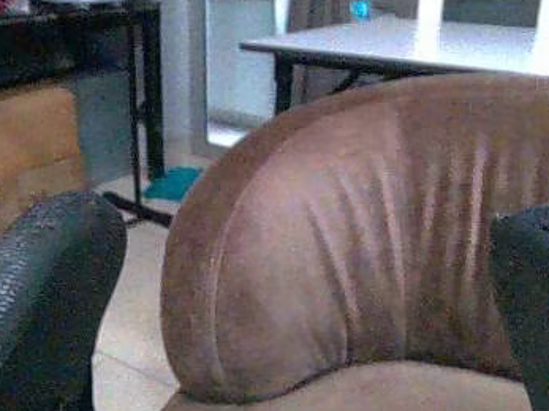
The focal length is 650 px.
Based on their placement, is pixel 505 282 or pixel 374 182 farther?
pixel 374 182

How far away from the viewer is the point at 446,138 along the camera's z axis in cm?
84.2

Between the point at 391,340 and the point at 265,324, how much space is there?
0.630ft

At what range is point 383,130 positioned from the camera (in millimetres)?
853

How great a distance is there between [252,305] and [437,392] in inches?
9.87

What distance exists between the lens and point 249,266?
0.748 m

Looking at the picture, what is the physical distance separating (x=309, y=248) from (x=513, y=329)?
69.7 cm

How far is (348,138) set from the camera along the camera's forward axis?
84.1cm

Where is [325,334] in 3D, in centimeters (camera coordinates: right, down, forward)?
(6.3, 16.2, 82.0)

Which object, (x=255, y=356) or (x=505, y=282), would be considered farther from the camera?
(x=255, y=356)

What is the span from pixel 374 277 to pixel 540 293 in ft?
2.467

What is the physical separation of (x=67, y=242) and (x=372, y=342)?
2.652 feet

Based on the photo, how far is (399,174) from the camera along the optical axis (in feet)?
2.748

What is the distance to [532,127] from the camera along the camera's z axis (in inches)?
32.26

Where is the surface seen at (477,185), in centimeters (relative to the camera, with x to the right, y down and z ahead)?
(25.5, -2.5, 82.2)

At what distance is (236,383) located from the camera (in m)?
0.765

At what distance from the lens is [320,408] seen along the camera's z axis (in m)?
0.753

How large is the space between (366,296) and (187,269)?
0.238 metres

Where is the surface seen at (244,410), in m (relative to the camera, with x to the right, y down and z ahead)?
(-0.035, 0.235, 0.749)

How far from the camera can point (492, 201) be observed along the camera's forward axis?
814mm

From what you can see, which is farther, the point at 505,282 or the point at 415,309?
the point at 415,309
